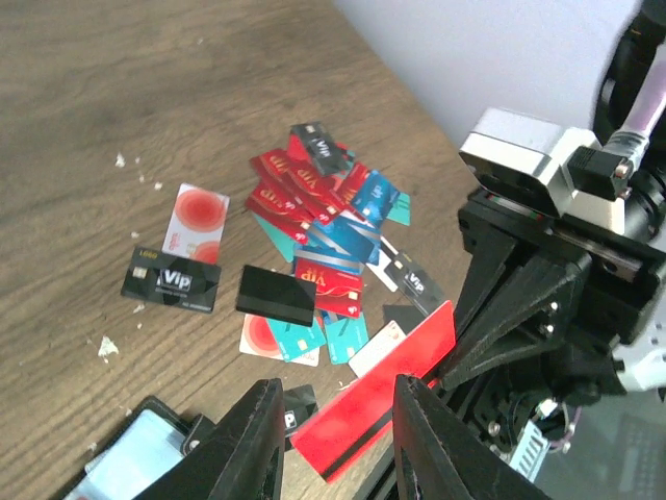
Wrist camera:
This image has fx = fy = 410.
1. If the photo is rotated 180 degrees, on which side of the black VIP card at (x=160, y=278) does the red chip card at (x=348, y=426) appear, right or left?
left
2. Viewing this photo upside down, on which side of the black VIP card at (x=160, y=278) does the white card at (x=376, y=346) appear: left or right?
left
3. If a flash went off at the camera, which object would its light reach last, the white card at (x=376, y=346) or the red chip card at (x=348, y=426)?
the white card
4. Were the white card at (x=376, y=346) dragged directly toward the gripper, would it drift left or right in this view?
left
